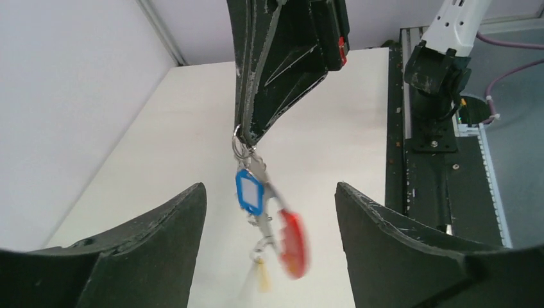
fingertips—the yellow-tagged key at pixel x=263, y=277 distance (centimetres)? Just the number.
35

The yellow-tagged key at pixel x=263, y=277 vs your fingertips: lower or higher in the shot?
lower

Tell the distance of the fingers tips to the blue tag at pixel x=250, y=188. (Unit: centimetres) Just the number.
5

